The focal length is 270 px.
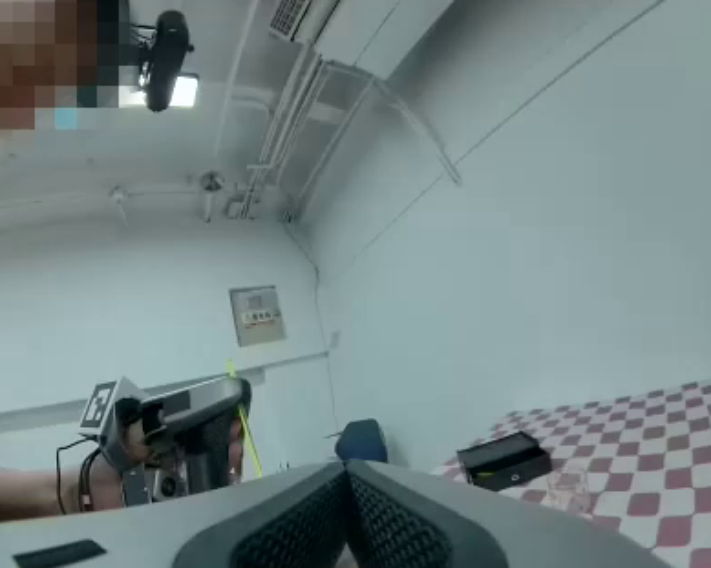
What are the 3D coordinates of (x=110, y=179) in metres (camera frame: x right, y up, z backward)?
(-2.086, 0.980, -1.885)

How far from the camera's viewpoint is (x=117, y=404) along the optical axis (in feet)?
0.634

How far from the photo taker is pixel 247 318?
243.7 cm

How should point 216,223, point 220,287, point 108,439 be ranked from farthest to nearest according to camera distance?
point 216,223 > point 220,287 > point 108,439

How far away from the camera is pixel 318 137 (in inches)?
93.09

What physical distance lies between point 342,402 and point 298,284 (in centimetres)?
129.0

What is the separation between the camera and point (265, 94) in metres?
1.812

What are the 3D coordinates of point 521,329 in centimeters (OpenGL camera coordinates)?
(81.8, -20.4, -122.9)

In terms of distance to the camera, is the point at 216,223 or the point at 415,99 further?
the point at 216,223

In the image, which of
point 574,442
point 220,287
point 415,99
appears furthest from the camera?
point 220,287

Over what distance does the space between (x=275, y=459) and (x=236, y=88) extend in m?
2.949

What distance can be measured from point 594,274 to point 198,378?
104.88 inches

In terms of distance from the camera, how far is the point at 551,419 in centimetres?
94.9

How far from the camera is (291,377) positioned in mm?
2437

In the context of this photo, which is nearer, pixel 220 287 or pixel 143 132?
pixel 143 132

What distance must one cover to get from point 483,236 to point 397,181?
0.776 meters

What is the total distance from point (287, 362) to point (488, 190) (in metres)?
2.127

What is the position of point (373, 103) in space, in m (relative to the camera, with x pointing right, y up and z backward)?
(0.147, 1.437, -2.042)

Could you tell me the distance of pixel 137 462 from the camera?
17.3 centimetres

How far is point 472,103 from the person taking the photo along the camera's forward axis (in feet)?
4.509

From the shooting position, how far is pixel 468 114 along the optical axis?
4.604ft

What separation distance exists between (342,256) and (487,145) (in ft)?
4.967

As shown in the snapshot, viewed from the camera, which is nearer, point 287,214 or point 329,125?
point 329,125
